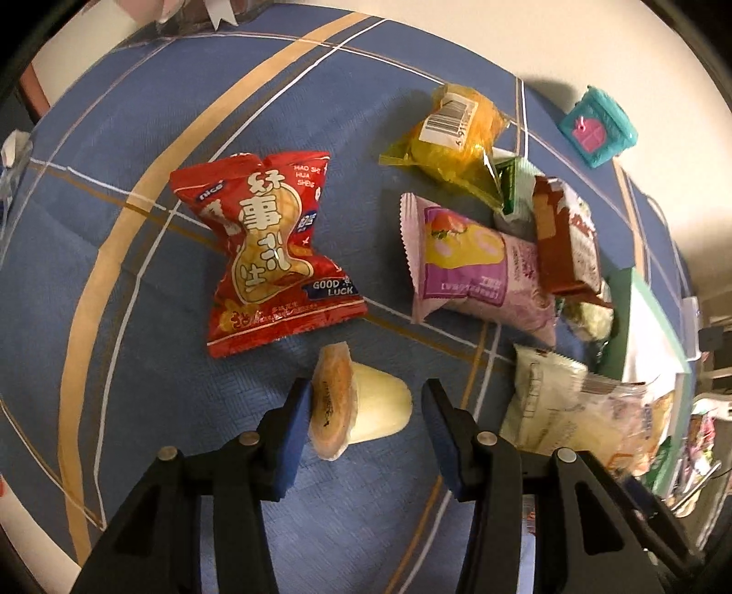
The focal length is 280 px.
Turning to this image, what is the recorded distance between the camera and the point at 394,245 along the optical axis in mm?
147

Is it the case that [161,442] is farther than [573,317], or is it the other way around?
[573,317]

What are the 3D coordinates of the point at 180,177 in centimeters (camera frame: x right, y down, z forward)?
(-7.6, -5.6, 8.8)

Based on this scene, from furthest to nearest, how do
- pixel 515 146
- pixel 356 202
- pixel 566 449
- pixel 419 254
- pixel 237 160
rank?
pixel 515 146 > pixel 356 202 > pixel 419 254 > pixel 237 160 > pixel 566 449

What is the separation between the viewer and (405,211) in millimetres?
132

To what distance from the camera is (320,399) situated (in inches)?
4.27

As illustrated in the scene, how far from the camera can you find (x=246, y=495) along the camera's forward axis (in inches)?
2.07

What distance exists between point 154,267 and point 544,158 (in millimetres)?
318

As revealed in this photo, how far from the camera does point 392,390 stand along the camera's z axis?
0.367 ft

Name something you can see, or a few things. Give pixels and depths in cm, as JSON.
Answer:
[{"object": "red peanut bag", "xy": [270, 256], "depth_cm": 9.2}, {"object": "brown biscuit pack", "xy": [567, 238], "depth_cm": 11.3}, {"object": "pale jelly cup", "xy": [366, 407], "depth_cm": 10.2}, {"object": "yellow pack", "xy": [453, 133], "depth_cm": 12.2}, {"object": "purple pack", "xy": [471, 270], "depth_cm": 11.3}]

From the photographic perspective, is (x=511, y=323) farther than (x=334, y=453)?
Yes

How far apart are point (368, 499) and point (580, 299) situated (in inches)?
6.11

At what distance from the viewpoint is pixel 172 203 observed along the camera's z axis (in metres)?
0.126

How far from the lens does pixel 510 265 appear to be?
119mm

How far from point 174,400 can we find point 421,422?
12.6 centimetres

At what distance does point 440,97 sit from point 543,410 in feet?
0.663

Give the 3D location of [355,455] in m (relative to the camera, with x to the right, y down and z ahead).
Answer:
(-0.004, 0.069, 0.124)

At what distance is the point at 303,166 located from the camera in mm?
101
